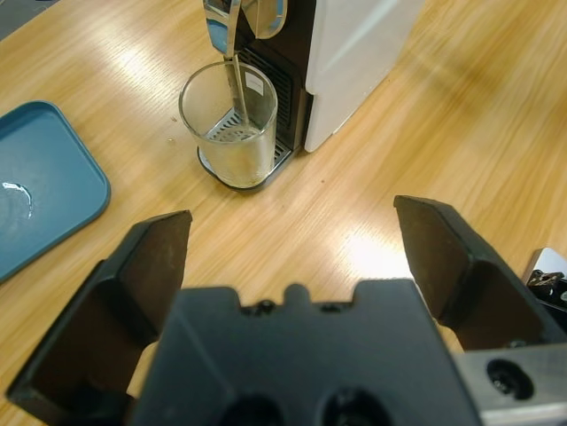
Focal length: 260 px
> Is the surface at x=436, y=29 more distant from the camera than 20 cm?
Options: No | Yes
Yes
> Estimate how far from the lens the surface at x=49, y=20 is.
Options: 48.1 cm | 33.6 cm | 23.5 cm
33.6 cm
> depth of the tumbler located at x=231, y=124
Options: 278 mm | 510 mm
278 mm
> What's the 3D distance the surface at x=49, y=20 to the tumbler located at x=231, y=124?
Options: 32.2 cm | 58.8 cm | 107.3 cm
32.2 cm
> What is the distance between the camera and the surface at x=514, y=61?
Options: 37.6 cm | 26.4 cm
37.6 cm
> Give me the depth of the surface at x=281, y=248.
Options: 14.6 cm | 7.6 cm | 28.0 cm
28.0 cm
